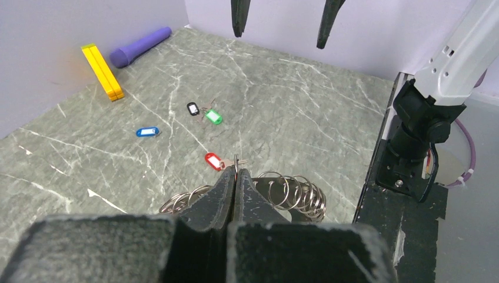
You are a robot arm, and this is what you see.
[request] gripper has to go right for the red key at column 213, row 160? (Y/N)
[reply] N.
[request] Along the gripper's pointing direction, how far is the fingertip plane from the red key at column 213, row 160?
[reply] Around 0.203 m to go.
